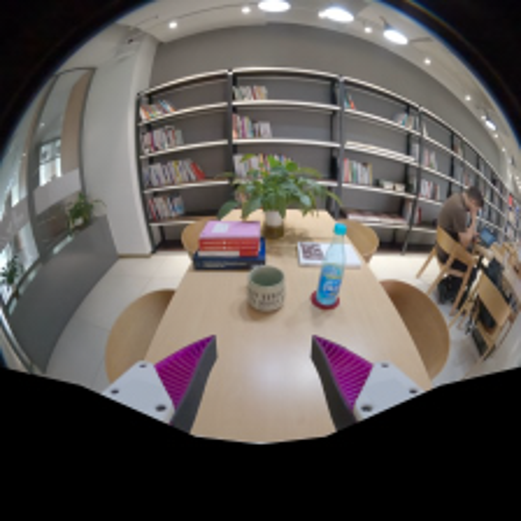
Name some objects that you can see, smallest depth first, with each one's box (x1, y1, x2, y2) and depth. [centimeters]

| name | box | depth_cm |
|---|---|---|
| blue plastic bottle | [316, 223, 347, 307] | 49.2 |
| wooden chair | [105, 291, 174, 381] | 53.9 |
| ceramic cup | [249, 265, 286, 312] | 58.2 |
| red book | [198, 240, 260, 251] | 67.7 |
| dark blue book | [193, 237, 265, 270] | 69.1 |
| green potted plant | [219, 156, 342, 237] | 74.0 |
| white magazine | [298, 242, 363, 270] | 74.2 |
| wooden chair | [181, 216, 216, 258] | 106.9 |
| wooden chair | [342, 219, 379, 263] | 111.0 |
| red book | [191, 163, 205, 179] | 199.6 |

